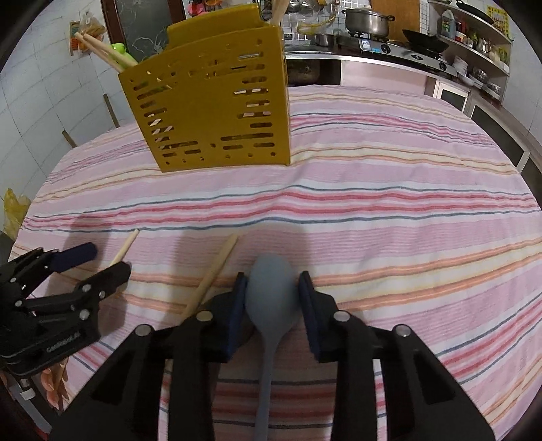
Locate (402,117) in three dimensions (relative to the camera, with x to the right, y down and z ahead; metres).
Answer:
(0.194, -0.156, 0.235)

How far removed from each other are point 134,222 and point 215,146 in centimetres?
10.9

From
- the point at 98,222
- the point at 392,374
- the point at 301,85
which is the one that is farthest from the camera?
the point at 301,85

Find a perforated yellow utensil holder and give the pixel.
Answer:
(210, 98)

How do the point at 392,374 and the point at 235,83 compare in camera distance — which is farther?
the point at 235,83

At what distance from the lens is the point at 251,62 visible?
0.122 metres

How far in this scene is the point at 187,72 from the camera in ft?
0.415

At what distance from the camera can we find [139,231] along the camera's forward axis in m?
0.163

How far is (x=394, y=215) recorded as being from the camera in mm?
143

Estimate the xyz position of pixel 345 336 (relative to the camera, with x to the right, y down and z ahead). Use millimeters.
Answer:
(28, 43, 67)

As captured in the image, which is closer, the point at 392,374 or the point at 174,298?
the point at 392,374

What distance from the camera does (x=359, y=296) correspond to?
0.114 m

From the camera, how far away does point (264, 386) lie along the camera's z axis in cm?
8.6

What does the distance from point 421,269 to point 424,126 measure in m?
0.236

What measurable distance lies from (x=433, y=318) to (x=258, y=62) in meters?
0.217

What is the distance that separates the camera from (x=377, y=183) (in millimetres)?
164

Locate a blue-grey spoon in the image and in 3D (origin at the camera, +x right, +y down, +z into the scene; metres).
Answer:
(271,295), at (0.000, 0.039, 0.107)

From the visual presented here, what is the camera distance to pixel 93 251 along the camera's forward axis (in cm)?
15.1

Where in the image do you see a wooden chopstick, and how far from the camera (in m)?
[125, 247], 0.154 m

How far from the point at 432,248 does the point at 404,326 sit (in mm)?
90
